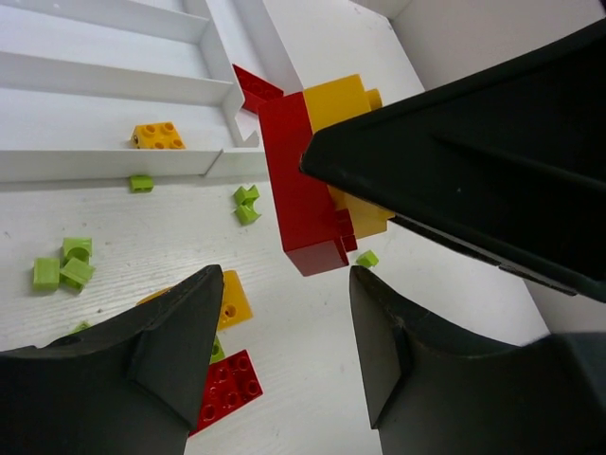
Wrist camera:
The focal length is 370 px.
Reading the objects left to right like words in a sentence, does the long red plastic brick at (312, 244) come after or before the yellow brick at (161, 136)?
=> after
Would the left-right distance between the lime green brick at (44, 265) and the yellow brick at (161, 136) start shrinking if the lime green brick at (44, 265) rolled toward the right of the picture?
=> yes
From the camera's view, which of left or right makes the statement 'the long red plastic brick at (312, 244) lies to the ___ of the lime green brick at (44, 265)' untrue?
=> left
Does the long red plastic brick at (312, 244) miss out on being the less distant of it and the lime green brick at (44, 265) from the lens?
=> no
